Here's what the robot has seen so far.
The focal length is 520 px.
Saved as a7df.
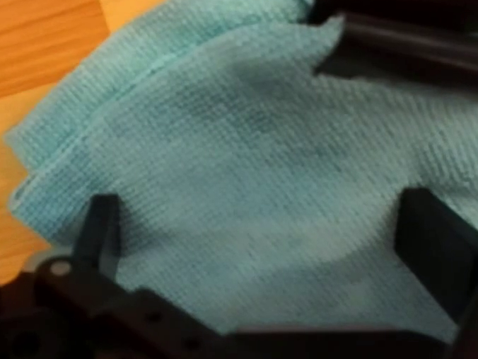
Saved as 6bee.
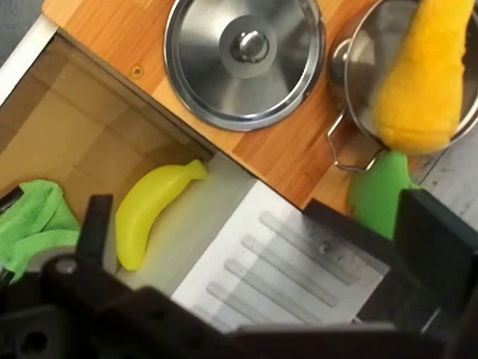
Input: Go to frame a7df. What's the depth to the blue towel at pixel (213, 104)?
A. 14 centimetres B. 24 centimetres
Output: A
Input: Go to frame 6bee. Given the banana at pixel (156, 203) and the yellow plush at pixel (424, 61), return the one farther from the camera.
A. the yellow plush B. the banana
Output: B
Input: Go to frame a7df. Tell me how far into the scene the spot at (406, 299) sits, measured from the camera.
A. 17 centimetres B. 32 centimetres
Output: A
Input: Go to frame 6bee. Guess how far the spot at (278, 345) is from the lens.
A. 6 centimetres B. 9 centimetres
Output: B
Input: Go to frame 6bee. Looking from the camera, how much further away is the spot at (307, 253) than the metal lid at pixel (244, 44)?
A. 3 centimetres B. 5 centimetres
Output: B
